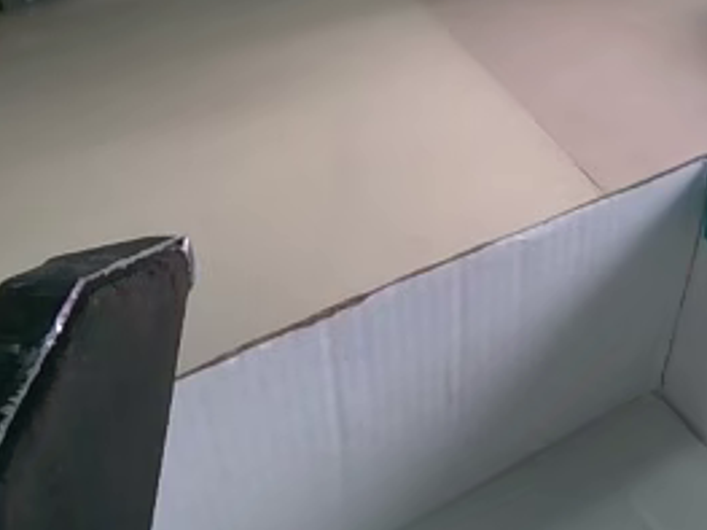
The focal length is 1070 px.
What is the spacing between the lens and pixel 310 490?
0.252 m

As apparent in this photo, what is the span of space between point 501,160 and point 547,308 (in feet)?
0.573

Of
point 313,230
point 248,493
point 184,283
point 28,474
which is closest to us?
point 28,474

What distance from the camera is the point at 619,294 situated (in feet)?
0.909

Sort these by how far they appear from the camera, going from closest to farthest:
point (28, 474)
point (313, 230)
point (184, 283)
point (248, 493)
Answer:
point (28, 474), point (184, 283), point (248, 493), point (313, 230)

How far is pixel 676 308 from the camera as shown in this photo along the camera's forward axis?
0.295 m

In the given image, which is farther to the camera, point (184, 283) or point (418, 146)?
point (418, 146)

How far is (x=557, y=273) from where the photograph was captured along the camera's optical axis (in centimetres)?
25.6

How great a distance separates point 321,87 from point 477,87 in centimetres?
6.9

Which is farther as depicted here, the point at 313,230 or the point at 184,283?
the point at 313,230

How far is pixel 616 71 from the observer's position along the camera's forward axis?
1.563 ft

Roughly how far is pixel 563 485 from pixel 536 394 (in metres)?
0.033

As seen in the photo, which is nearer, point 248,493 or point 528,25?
point 248,493

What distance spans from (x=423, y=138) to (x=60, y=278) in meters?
0.369

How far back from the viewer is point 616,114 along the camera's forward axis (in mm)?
451

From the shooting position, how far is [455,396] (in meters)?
0.263

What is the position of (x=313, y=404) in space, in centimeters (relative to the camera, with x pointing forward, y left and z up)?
(23.4, 0.8, -3.1)

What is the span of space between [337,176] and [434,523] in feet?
0.564

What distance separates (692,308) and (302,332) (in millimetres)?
127

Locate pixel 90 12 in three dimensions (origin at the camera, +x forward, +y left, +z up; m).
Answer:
(0.519, 0.125, 0.122)

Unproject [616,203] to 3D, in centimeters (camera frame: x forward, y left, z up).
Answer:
(25.3, -6.5, 1.5)

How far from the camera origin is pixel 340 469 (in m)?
0.253

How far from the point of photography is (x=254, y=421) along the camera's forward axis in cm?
22.6
